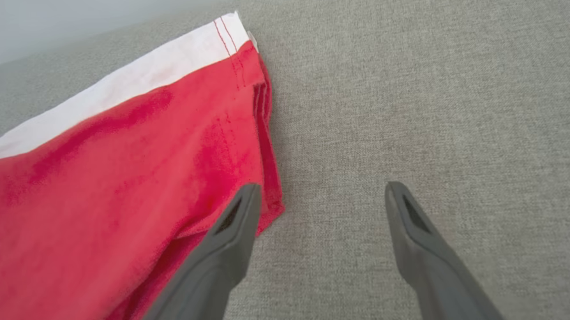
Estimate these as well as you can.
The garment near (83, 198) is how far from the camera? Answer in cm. 17.5 centimeters.
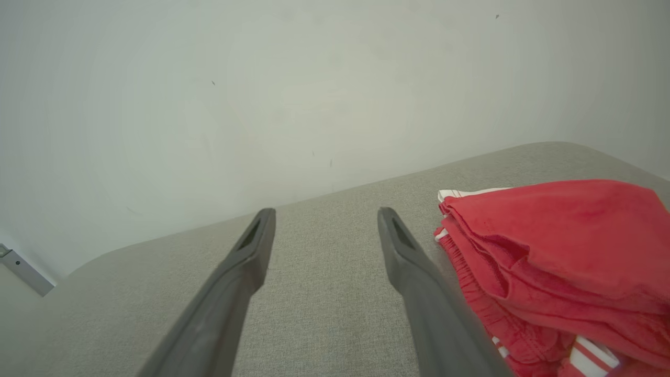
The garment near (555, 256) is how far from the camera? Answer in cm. 14.9 centimeters.
